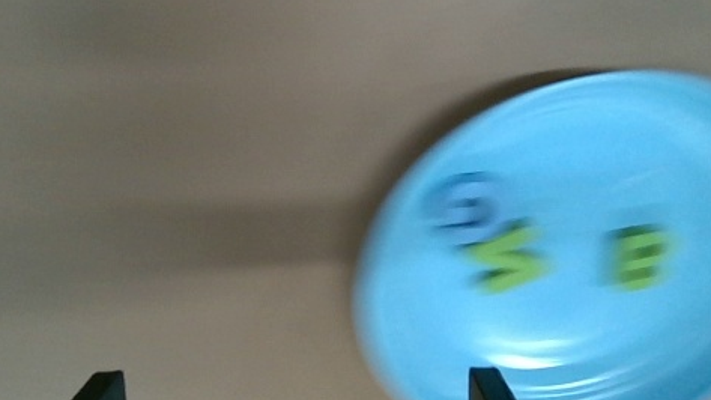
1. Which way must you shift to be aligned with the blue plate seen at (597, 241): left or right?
right
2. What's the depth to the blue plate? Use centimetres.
27.1
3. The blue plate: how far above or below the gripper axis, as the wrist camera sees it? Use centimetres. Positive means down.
-1.3
